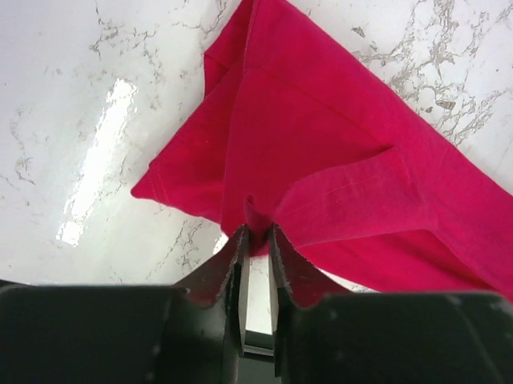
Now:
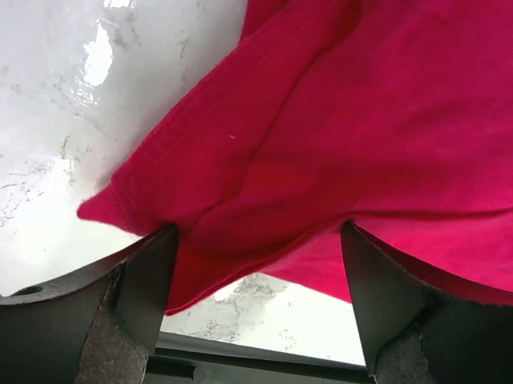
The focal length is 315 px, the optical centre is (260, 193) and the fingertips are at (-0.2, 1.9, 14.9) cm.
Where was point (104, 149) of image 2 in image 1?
[142, 161]
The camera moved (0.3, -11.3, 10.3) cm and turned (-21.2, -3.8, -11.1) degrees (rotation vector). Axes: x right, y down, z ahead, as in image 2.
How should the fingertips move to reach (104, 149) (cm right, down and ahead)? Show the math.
In image 1: (142, 161)
Lens distortion: small
Without the rotation = (142, 161) rotated by (21.2, 3.8, 11.1) degrees = (173, 12)
Shift in y = 12 - 149 = -137 px
Pixels from centre = 12 - 193 = -181 px
Depth = (focal length × move down - pixels from centre × move ahead) / shift = (315 × (-11.3) - (-181) × 10.3) / (-137) = (-3559.5 - (-1864.3)) / (-137) = -1695.2 / (-137) = 12.4 cm
Right of the camera = (x - centre x) × depth / focal length = (104 - 260) × 12.4 / 315 = -6.1 cm
Down from the camera = (y - centre y) × depth / focal length = (149 - 193) × 12.4 / 315 = -1.7 cm
Offset = (right, down, depth) - fingertips = (-6.1, -1.7, 12.4) - (-0.2, 1.9, 14.9) = (-5.9, -3.6, -2.5) cm
Would closing now pinch that exact spot? no
